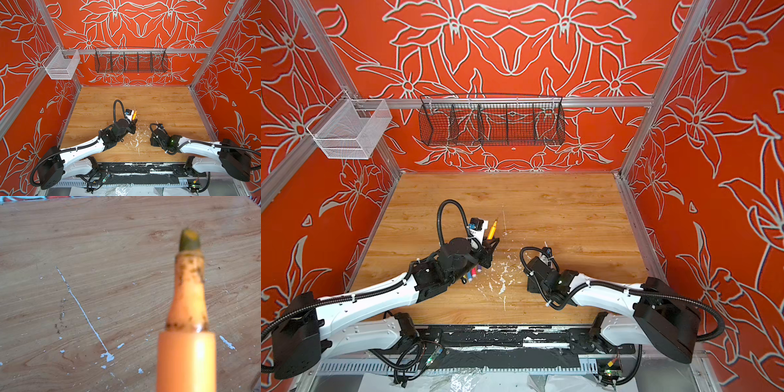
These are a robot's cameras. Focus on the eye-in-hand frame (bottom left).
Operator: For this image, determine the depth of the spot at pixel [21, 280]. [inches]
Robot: 15.1 in.
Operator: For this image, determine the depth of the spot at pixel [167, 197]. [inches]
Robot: 23.2 in.
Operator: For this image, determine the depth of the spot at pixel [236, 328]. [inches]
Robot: 13.7 in.
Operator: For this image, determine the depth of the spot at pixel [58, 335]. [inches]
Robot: 12.9 in.
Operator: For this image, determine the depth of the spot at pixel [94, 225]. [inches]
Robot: 19.1 in.
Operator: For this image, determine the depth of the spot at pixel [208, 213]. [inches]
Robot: 22.1 in.
